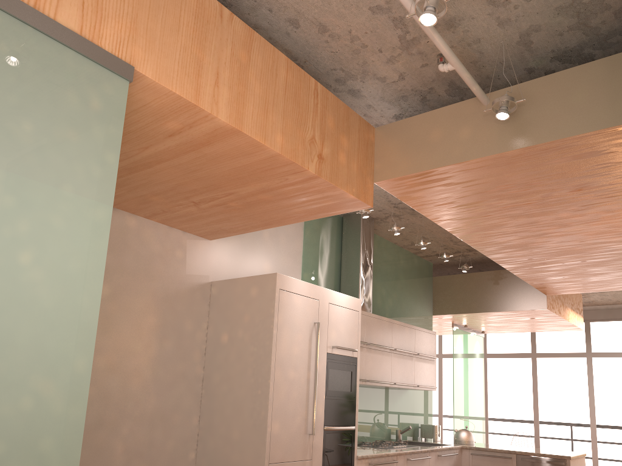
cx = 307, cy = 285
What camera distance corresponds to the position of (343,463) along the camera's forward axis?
4489mm

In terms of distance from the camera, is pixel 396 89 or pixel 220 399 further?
pixel 220 399

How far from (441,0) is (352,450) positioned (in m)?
3.44

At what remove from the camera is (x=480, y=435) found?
889cm

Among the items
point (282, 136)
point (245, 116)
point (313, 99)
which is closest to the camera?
point (245, 116)

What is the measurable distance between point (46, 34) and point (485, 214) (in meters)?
3.16

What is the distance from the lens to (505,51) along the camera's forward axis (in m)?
3.12

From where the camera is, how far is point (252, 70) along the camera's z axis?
270 cm

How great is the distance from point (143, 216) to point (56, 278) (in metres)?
2.23

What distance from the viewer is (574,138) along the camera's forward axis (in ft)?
9.36

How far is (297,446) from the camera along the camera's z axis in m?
4.03

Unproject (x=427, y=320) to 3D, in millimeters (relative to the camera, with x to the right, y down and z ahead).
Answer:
(1703, 506, 7596)

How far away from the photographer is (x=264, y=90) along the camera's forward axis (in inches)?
109

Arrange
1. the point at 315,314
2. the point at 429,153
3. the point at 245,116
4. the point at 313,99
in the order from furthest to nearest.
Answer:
the point at 315,314
the point at 429,153
the point at 313,99
the point at 245,116

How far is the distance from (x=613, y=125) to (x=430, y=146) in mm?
1006

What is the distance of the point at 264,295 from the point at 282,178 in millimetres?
1168

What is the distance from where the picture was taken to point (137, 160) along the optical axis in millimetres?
2991

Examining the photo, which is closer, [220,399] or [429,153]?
[429,153]

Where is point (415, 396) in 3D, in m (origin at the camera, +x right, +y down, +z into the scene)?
(1.44, 1.48, 7.12)

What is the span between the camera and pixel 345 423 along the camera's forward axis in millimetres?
4561

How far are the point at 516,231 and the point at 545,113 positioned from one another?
160cm

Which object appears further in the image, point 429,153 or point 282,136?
point 429,153

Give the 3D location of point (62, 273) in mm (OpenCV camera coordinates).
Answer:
(-833, -40, 1824)
